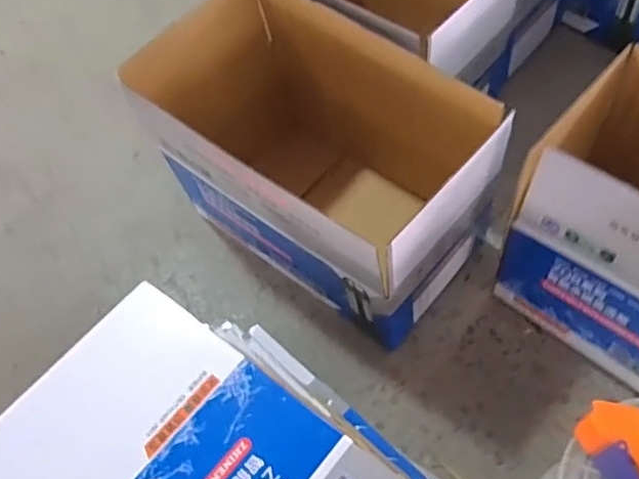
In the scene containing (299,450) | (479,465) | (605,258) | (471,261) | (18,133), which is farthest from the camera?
(18,133)

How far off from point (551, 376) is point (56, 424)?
0.603 m

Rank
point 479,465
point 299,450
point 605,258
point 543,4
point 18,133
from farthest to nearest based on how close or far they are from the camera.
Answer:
point 18,133, point 543,4, point 479,465, point 605,258, point 299,450

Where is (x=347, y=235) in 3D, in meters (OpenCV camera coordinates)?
(0.031, -0.002, 0.612)

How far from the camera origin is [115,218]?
0.991 meters

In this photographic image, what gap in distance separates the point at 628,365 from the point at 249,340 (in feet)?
1.569

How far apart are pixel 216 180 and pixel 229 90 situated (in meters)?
0.164

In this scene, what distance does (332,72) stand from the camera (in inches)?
32.57

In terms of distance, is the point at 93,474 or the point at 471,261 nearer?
the point at 93,474

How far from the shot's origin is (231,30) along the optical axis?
2.738 feet

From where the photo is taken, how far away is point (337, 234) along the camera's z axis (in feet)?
2.048

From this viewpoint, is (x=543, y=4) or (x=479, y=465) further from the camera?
(x=543, y=4)

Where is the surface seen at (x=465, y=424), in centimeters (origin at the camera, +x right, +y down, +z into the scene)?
(19.6, 24.8, 75.0)

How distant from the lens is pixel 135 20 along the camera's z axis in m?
1.222

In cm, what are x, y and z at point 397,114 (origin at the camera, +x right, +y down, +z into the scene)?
(10.6, -16.0, 78.7)

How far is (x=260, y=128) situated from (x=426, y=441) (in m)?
0.508

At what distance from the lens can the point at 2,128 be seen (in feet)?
3.629

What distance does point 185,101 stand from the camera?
0.837 m

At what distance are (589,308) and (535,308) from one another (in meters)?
0.086

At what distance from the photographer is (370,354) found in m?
0.820

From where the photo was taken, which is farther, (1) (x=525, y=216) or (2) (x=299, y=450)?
(1) (x=525, y=216)

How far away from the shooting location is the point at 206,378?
57.4 cm

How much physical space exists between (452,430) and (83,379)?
443 mm
